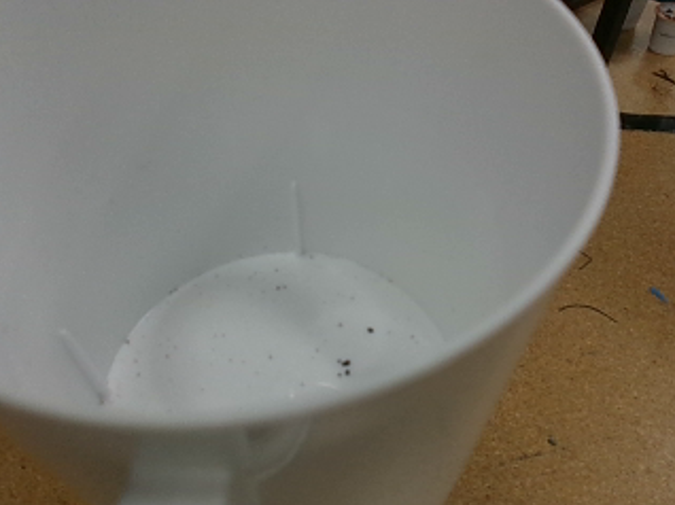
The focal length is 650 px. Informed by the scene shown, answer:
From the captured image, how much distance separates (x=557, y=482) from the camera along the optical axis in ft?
1.233

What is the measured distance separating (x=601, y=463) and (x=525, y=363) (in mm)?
77

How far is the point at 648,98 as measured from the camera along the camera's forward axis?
2.191 feet

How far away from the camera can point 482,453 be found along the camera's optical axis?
1.277 ft

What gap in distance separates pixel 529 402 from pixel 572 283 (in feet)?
0.378

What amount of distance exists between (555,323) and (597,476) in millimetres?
113

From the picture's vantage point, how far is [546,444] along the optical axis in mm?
393

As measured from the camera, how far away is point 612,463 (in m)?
0.384

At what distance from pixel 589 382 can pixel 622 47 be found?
18.92 inches

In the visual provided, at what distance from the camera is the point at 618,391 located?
41.9 cm

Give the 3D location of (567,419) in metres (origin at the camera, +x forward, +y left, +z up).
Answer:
(0.405, -0.143, -0.104)

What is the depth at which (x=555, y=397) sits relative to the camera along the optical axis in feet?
1.364

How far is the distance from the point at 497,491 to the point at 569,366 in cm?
10.7

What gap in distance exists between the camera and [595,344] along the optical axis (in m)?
0.446

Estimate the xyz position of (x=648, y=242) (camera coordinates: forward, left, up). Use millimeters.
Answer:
(517, -248, 8)

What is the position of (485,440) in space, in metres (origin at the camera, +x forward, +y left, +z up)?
(0.395, -0.090, -0.114)

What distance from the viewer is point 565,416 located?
0.406 meters

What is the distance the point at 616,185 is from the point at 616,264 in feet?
0.328
